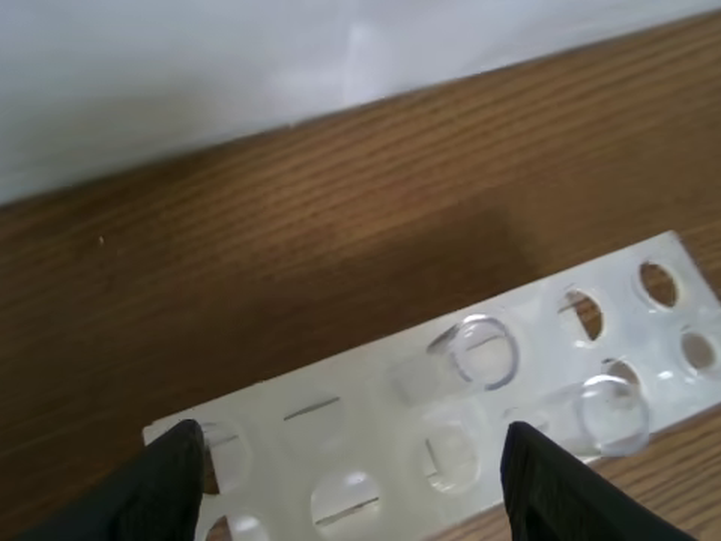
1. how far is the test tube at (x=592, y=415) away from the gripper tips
About 3.3 in straight-line.
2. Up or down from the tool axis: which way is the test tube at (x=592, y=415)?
The gripper should go down.
